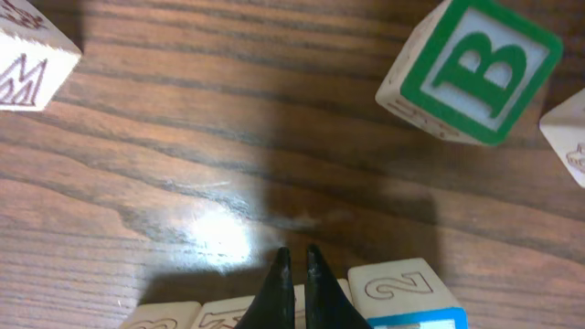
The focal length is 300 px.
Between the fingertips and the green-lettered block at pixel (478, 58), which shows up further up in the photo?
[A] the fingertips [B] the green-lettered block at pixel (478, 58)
B
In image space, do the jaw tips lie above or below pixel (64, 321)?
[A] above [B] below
A
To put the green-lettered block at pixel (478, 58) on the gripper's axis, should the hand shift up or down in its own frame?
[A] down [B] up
B
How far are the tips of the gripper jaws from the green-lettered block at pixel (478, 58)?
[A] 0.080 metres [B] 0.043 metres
A
